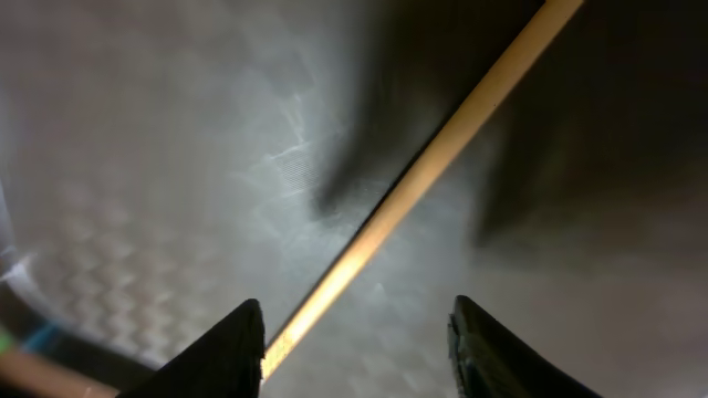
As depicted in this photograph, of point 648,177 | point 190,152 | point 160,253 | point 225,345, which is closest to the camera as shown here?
point 225,345

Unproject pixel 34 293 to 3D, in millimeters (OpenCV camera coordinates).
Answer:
(-153, 47, 173)

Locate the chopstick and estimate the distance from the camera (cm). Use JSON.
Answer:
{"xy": [443, 150], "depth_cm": 9.6}

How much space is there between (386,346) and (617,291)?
0.261 ft

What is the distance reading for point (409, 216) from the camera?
109 millimetres

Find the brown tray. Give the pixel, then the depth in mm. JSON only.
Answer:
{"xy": [143, 166], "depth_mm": 121}

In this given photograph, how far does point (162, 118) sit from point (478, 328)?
0.106m

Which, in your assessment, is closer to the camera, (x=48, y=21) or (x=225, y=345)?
(x=225, y=345)

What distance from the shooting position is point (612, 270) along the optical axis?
10.4 cm

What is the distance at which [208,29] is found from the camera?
9.5cm

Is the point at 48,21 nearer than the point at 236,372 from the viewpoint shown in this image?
No

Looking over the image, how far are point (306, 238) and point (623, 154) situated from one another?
9.2cm

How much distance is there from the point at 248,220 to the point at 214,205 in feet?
0.042

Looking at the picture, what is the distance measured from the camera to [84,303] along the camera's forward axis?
0.169 m

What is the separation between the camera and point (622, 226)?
97 millimetres

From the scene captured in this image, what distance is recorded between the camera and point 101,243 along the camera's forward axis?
0.145m

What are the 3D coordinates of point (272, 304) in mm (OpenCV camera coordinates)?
(-31, 42, 141)

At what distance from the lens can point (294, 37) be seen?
9.1 cm

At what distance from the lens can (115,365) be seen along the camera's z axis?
18.9cm
